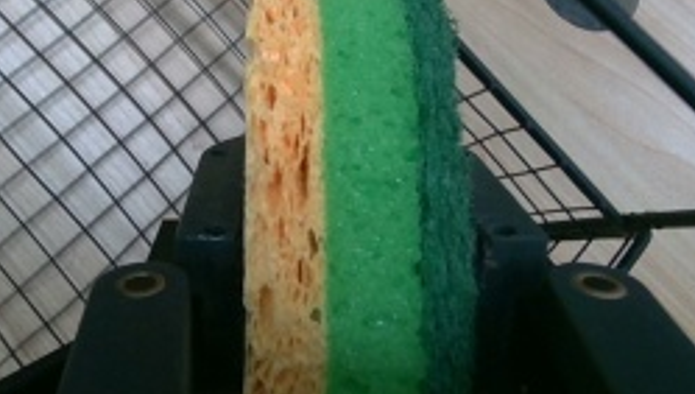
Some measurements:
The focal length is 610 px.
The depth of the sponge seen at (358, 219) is 3 inches.
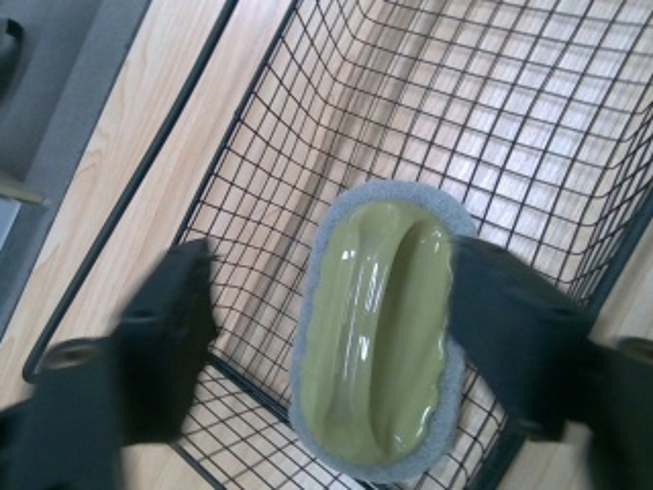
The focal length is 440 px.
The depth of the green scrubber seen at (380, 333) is 8 inches.
